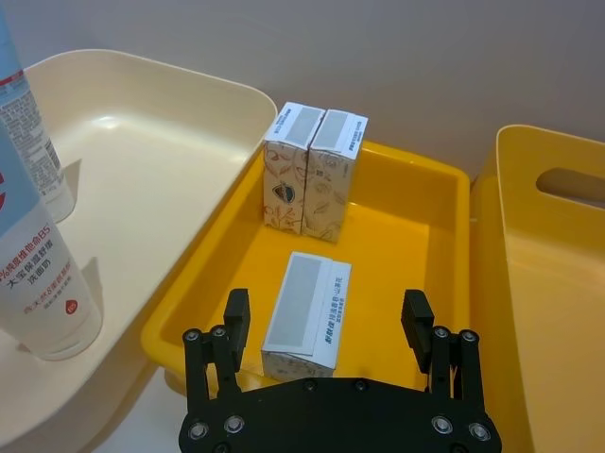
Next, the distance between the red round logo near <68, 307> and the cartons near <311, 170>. ~0.189 meters
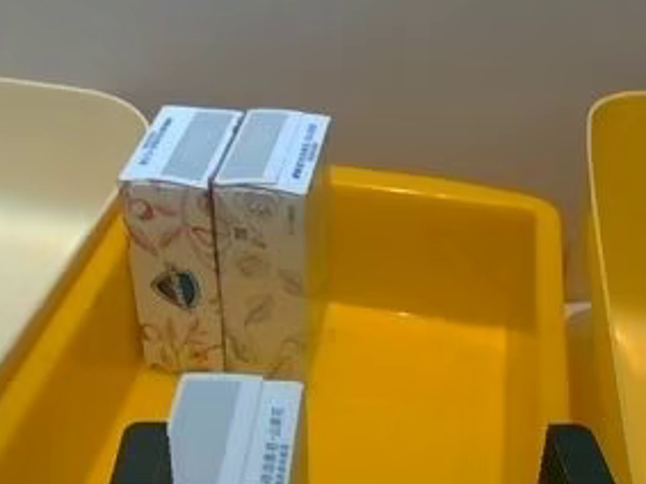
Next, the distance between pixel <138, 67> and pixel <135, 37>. ~0.015 meters
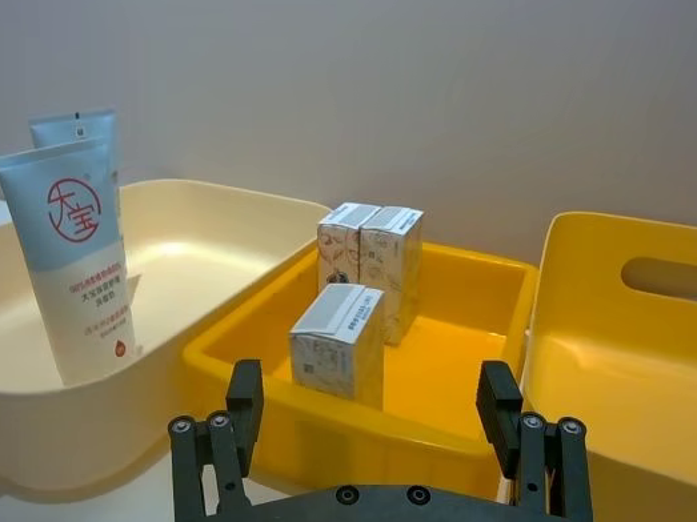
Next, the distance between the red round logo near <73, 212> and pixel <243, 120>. ~0.267 meters
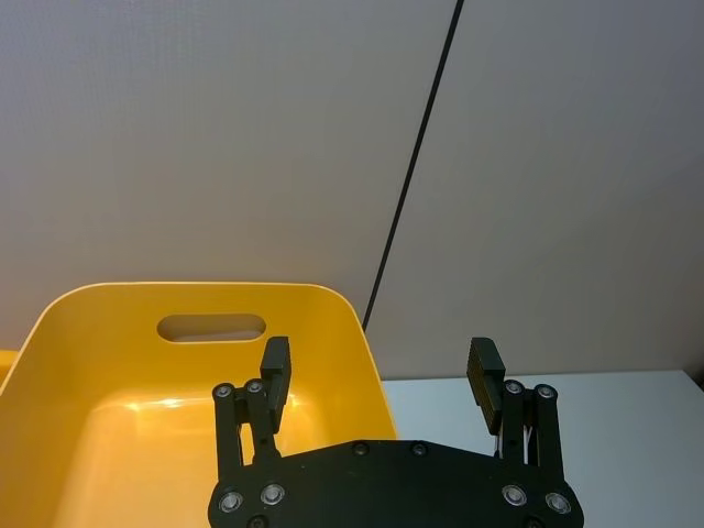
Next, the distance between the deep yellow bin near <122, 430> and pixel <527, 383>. ~0.391 meters
